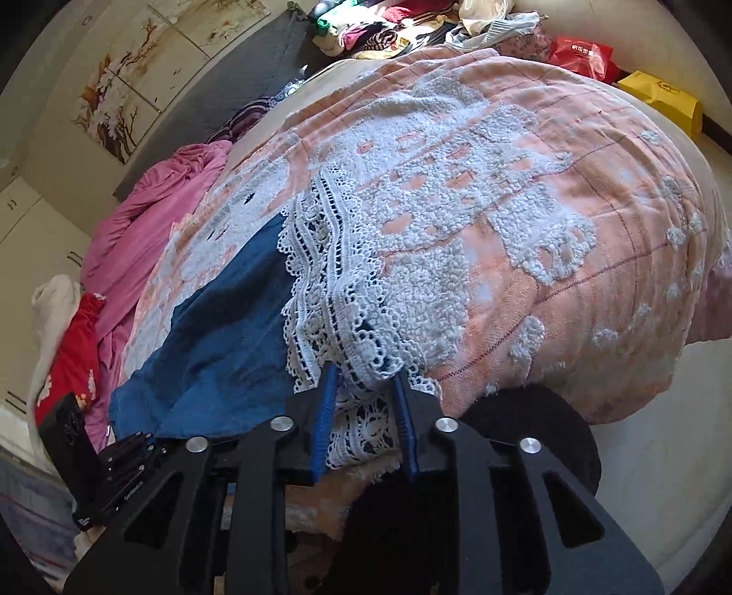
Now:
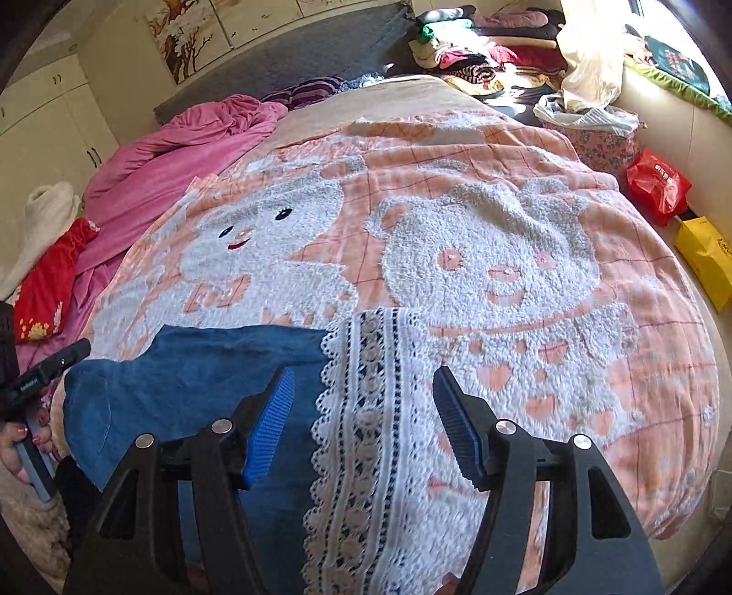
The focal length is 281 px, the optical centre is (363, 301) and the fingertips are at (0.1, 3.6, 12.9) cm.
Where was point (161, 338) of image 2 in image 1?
[175, 318]
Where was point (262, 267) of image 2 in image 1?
[242, 233]
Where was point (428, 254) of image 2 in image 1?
[349, 152]
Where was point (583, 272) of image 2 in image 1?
[475, 108]
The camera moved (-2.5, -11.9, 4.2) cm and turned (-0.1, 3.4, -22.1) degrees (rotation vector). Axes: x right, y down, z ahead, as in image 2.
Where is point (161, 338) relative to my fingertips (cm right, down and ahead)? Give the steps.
In image 1: (175, 318)
Lens distortion: too large to triangulate
Depth by eye ≈ 25.3 cm
Right of the camera ≈ -22.6 cm
Down from the camera ≈ 4.2 cm
Offset = (right, down, depth) - fingertips = (-22.6, 4.2, 25.3) - (0.1, 3.6, 12.9) = (-22.7, 0.6, 12.4) cm
If I closed now, would that point be between the fingertips? no
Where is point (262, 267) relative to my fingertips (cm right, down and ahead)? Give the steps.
In image 1: (242, 233)
Lens distortion: too large to triangulate
Depth by eye ≈ 31.6 cm
Right of the camera ≈ -11.9 cm
Down from the camera ≈ -4.0 cm
Offset = (right, down, depth) - fingertips = (-11.9, -4.0, 31.6) - (0.1, 3.6, 12.9) = (-12.0, -7.6, 18.7) cm
If I closed now, would that point be between the fingertips? no
